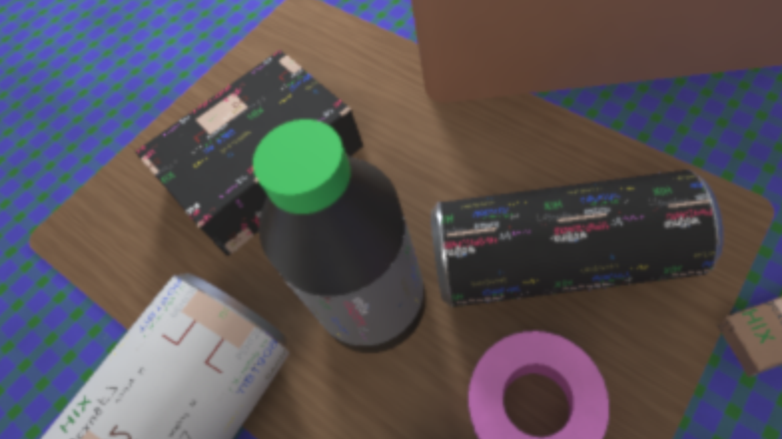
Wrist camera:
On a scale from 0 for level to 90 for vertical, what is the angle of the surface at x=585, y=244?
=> approximately 33 degrees
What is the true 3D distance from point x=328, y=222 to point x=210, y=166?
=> approximately 0.148 metres
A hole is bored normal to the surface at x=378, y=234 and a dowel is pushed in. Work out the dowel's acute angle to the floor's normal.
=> approximately 61 degrees
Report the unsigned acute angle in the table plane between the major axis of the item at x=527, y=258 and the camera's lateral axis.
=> approximately 3 degrees
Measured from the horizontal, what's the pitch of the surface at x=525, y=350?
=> approximately 0 degrees
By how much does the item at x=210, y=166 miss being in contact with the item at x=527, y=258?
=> approximately 0.079 metres
